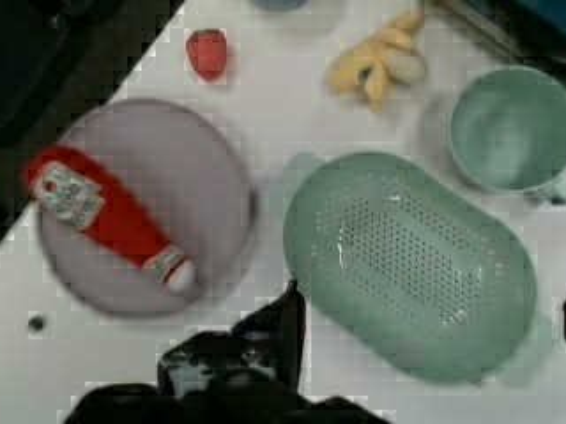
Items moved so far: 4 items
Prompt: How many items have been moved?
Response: 4 items have been moved so far.

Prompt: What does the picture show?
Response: A robot gripper is above a white table with a red ketchup bottle on a round plate, a green colander, a green cup, a strawberry and a peeled banana toy.

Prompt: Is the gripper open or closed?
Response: It's hard to tell

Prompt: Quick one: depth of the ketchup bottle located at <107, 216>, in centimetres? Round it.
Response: ~53 cm

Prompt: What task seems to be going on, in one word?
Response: Sorting

